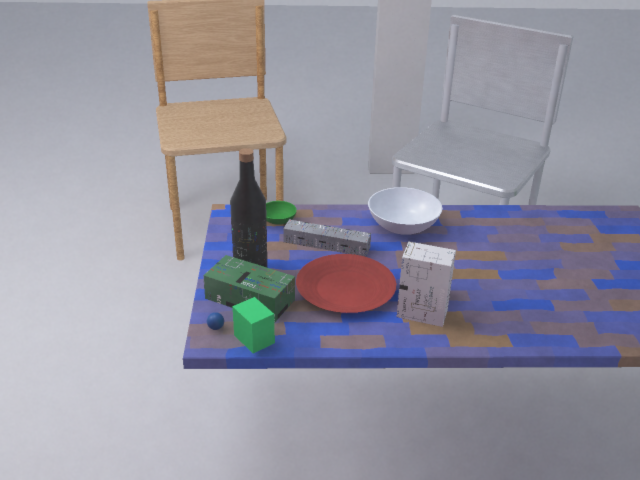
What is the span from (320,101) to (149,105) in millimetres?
932

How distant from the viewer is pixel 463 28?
2571 mm

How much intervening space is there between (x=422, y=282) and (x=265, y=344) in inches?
13.17

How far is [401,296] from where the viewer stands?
1514 millimetres

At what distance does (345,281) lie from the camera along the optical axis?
64.69 inches

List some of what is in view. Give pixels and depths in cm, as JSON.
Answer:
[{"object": "plate", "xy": [346, 283], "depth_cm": 163.7}]

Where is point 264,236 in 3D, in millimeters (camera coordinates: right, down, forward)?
(-120, -8, 1600)

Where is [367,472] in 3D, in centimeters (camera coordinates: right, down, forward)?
(12.5, 61.4, 195.8)

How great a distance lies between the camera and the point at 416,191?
6.208 feet

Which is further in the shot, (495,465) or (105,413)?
(105,413)

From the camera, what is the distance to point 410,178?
3.364m

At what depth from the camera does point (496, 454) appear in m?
2.018

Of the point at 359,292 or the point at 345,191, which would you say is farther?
the point at 345,191

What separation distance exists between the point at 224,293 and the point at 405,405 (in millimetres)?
849

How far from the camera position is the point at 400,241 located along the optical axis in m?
1.794

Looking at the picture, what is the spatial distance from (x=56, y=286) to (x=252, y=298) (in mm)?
1405

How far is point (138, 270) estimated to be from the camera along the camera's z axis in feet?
8.909

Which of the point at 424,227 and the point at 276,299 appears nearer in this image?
the point at 276,299
